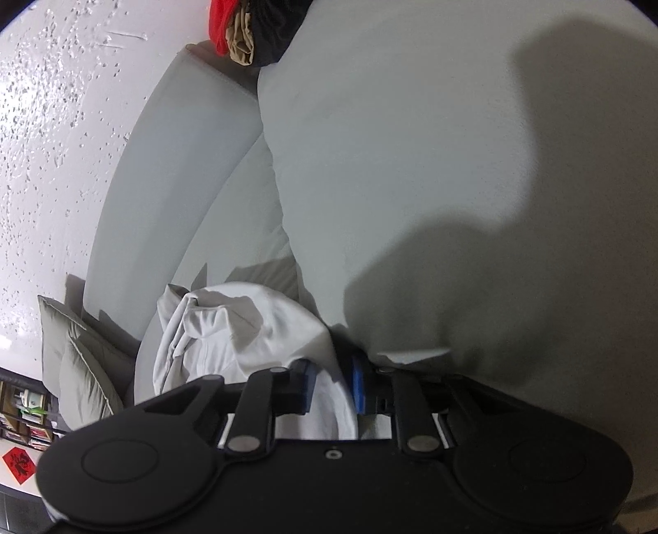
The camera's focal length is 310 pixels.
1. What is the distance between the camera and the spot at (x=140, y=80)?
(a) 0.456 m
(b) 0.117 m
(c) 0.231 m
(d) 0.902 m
(a)
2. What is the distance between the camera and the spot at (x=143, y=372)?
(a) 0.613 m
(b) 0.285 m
(a)
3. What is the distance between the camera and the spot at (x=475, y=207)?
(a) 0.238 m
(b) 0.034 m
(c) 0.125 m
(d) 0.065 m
(c)
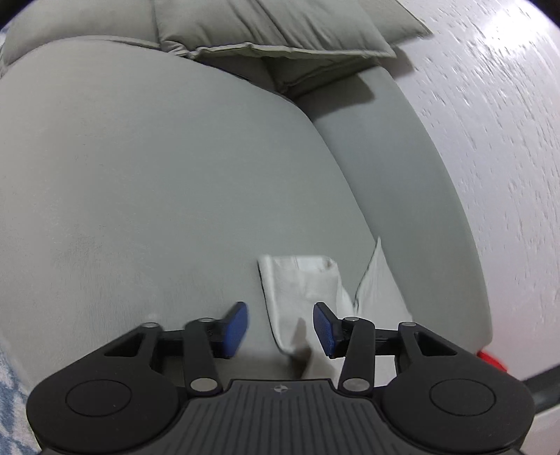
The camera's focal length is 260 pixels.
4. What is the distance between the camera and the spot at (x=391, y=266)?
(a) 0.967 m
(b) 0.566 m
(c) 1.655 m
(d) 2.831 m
(b)
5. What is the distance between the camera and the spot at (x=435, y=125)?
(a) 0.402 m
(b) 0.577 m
(b)
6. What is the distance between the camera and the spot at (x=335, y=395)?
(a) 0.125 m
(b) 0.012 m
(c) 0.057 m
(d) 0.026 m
(c)
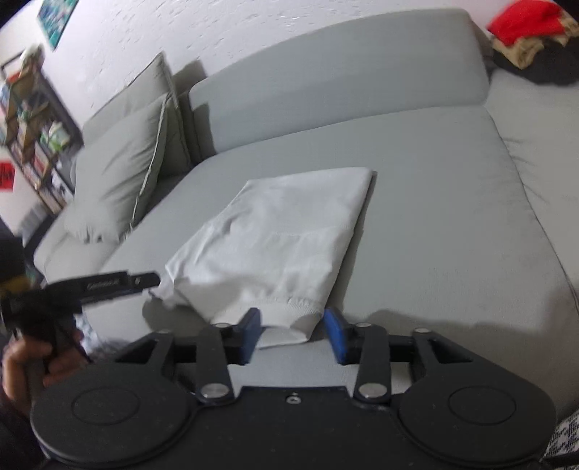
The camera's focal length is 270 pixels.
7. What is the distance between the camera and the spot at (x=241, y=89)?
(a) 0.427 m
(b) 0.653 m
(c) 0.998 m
(b)
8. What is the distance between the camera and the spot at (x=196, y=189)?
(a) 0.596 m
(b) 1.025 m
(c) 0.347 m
(a)
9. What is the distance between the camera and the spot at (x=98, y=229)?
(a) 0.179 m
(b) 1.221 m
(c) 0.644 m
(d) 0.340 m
(c)
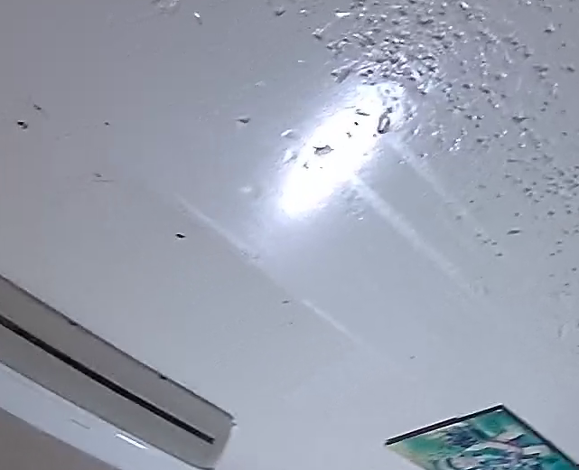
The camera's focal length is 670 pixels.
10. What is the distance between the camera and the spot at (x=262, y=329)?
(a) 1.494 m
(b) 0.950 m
(a)
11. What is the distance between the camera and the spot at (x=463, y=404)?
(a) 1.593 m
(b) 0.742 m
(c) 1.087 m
(a)
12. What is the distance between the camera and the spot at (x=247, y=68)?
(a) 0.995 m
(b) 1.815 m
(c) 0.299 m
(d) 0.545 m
(a)
